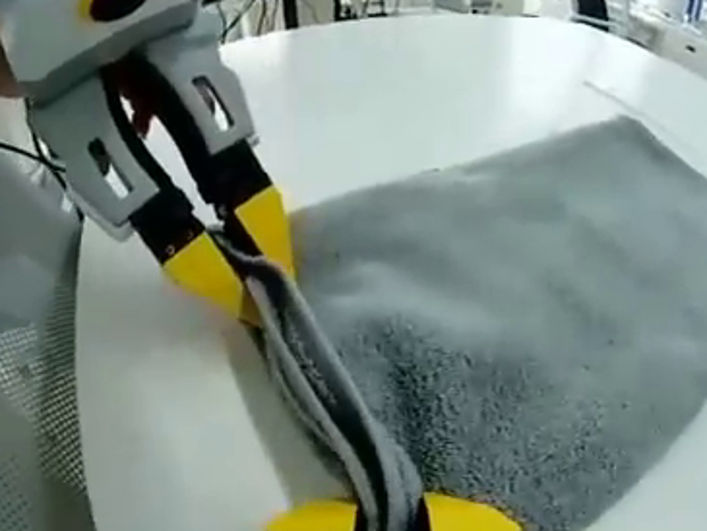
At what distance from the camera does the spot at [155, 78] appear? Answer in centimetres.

14.1 centimetres.

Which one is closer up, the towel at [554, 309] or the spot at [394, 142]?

The towel at [554, 309].

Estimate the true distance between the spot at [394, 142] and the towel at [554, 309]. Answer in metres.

0.180 metres.

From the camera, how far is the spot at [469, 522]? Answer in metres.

0.082 metres.

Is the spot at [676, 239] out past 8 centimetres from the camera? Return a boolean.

True

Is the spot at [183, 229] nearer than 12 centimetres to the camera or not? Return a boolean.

False

